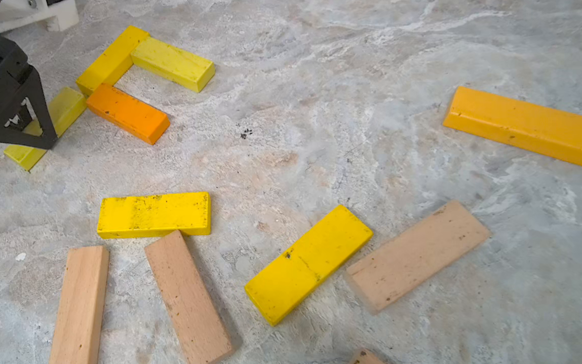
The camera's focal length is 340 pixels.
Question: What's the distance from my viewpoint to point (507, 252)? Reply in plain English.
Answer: It's roughly 0.271 metres from the lens.

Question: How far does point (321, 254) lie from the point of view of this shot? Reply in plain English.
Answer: The camera is 0.243 metres from point (321, 254).

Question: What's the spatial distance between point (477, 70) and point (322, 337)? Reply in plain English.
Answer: approx 0.259 metres

